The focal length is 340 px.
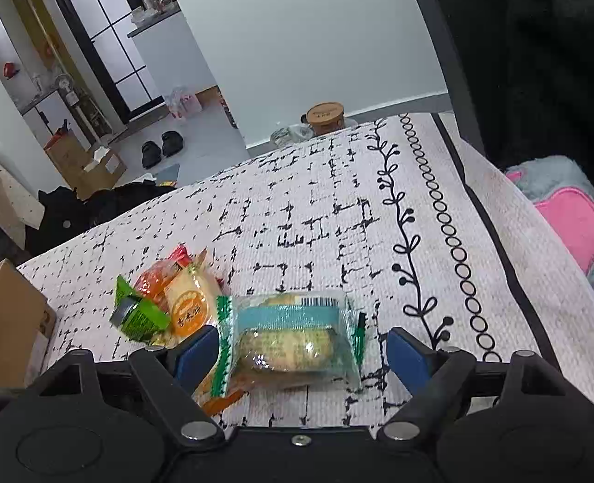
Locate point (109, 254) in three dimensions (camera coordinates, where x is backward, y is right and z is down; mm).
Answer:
(-370, -223, 15)

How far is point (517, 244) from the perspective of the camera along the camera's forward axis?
0.16 meters

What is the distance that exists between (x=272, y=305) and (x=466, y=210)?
0.14m

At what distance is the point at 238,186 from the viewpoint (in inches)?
13.45

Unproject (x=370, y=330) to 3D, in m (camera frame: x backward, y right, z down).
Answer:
(-0.184, 0.041, 0.049)

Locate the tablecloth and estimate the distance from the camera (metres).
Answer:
[329, 221], 0.259 metres

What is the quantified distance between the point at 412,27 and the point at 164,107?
243.7 cm

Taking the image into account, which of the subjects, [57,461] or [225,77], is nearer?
[57,461]

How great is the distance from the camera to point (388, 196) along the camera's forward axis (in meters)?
0.24

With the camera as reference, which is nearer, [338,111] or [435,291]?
[435,291]

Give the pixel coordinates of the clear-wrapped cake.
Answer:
(292, 337)

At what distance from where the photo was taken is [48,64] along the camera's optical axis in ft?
7.48

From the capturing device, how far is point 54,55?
2260 millimetres

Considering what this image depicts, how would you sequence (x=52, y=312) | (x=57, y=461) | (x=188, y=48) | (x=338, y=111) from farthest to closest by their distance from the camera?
(x=188, y=48)
(x=338, y=111)
(x=52, y=312)
(x=57, y=461)

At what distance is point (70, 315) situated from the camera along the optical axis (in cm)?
32.5

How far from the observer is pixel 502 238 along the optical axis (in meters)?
0.17

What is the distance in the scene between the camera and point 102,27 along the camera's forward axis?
228.8 cm

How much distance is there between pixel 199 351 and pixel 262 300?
80 millimetres

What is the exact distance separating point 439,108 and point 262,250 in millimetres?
1256
